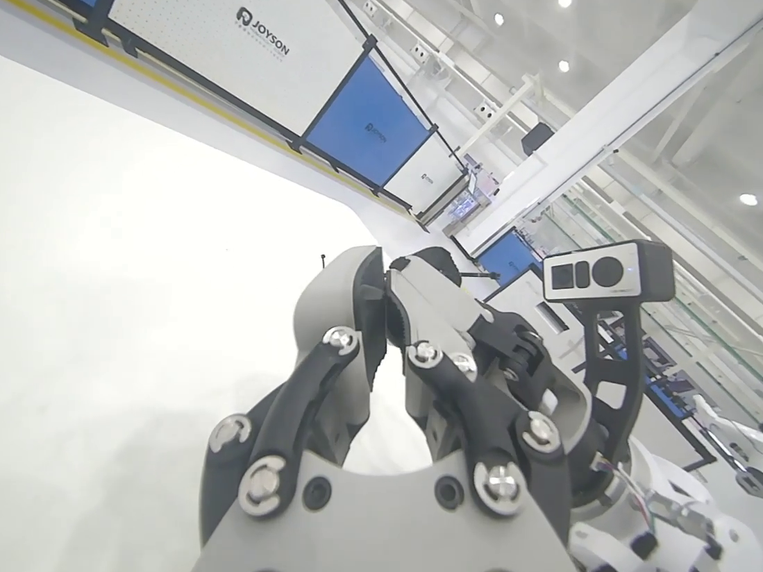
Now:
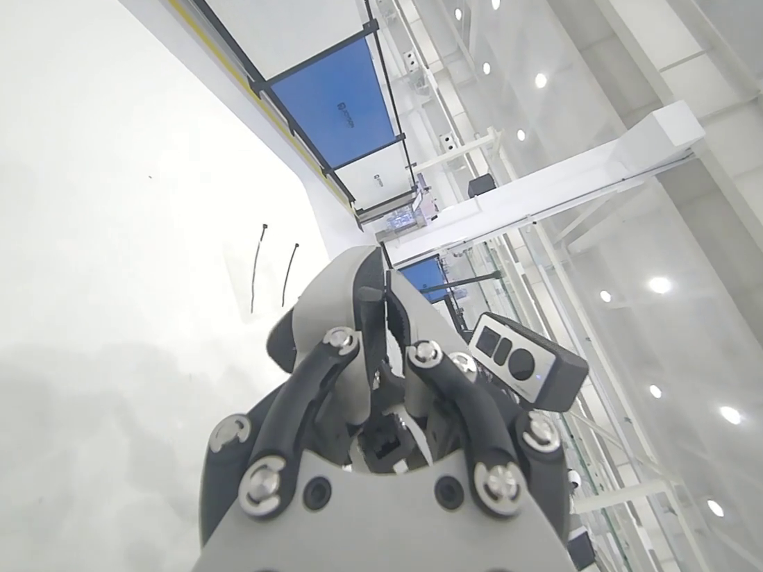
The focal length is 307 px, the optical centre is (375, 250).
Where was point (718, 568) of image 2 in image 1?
out of view
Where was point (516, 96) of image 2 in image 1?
[544, 30]
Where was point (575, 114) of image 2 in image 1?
[623, 14]
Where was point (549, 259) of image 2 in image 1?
[651, 183]
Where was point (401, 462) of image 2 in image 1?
hidden
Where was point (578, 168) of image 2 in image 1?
[650, 69]
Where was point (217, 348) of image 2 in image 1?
hidden
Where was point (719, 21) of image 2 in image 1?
out of view
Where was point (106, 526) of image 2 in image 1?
hidden
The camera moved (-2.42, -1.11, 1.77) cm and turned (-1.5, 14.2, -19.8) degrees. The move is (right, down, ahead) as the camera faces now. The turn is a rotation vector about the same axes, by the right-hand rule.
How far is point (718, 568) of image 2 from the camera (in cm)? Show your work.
Match in image 1: out of view, so can't triangulate
Depth ≈ 328.1 cm
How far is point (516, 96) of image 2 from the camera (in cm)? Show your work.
Match in image 1: (544, 30)
Lens distortion: small
With the camera's turn undone = (544, 30) rotated by (1.5, -14.2, 19.8) degrees = (515, 96)
Parallax in x = 515 − 516 = -1 px, too small to triangulate
Depth ≈ 388.5 cm
